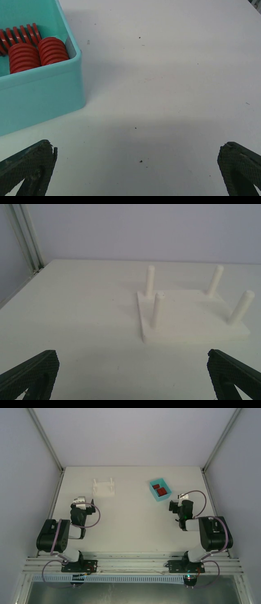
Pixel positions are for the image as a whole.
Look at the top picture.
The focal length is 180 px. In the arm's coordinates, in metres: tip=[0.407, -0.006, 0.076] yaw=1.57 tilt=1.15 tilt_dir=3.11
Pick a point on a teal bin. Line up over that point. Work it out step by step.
Teal bin: pixel (35, 94)
Spot straight below the gripper: (130, 178)
Gap right in the picture ~ -0.073 m
Gap up in the picture ~ 0.045 m
Picture right, in the arm's axes = (cos(yaw), sin(yaw)) = (cos(1.57), sin(1.57)) = (0.001, 1.000)
Picture up, in the arm's axes = (-sin(yaw), cos(yaw)) = (-1.000, 0.001)
Move = gap right * picture right + gap up * picture up = -0.073 * (0.001, 1.000) + 0.045 * (-1.000, 0.001) = (-0.045, -0.073) m
New position = tip + move = (0.407, -0.006) + (-0.045, -0.073) = (0.362, -0.079) m
Distance to move = sqrt((-0.045)**2 + (-0.073)**2) = 0.086 m
Lined up before moving (within 0.02 m)? 0.086 >= 0.02, so no
